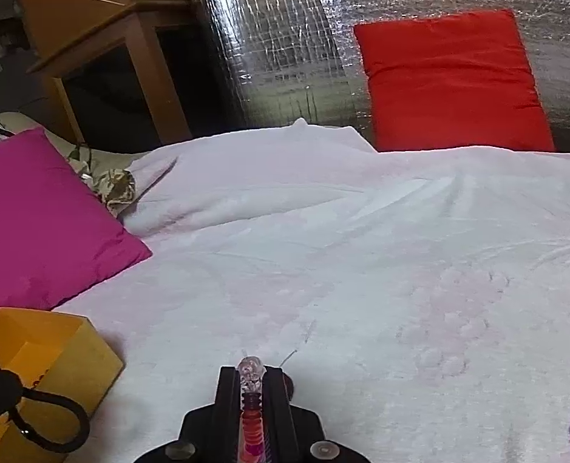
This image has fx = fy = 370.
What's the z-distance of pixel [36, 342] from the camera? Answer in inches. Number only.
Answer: 14.3
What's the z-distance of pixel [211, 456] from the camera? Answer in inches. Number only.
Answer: 2.8
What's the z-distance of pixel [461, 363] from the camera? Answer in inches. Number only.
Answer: 9.3
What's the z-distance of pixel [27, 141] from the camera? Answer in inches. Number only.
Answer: 21.8
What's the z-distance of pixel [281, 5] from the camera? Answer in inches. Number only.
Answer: 33.8
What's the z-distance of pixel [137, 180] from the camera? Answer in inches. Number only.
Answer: 24.7
